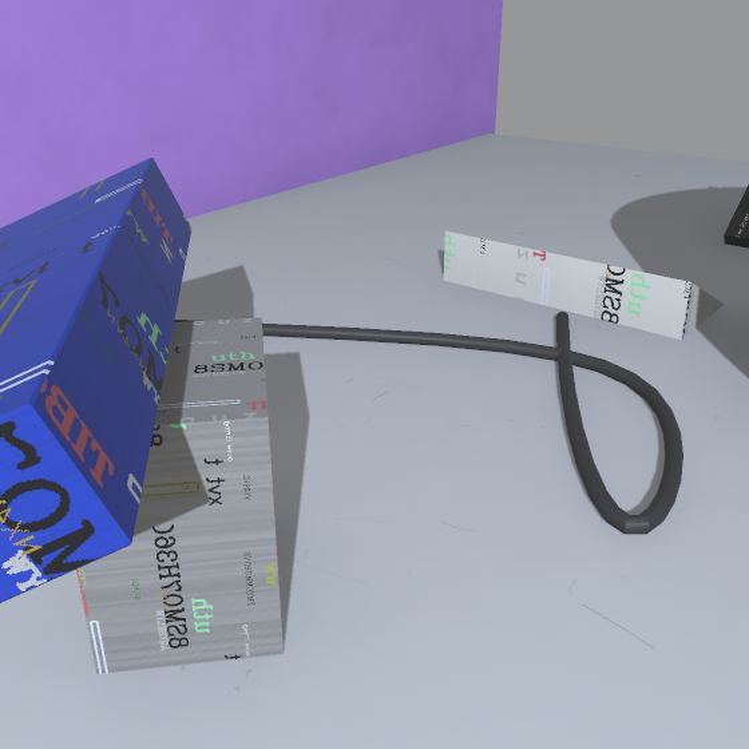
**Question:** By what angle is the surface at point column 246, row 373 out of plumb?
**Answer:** roughly 90 deg

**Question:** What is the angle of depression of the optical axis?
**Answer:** roughly 26 deg

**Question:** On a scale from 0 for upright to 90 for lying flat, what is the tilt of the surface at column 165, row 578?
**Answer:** roughly 0 deg

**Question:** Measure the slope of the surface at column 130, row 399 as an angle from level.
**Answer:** roughly 67 deg

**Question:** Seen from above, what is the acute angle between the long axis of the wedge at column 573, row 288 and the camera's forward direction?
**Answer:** roughly 51 deg

